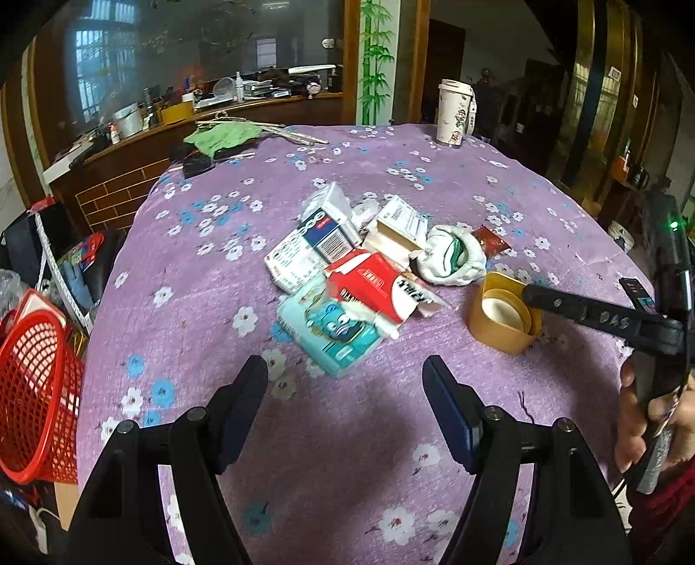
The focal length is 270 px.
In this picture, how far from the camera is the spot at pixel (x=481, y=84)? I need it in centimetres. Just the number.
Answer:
203
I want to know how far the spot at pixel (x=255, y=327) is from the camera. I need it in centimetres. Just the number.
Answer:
21
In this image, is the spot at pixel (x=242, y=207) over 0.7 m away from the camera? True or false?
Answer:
False.
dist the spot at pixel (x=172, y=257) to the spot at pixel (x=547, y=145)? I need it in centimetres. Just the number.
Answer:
339
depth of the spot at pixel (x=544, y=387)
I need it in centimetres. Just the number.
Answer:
17
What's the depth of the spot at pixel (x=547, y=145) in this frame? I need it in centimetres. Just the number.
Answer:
200
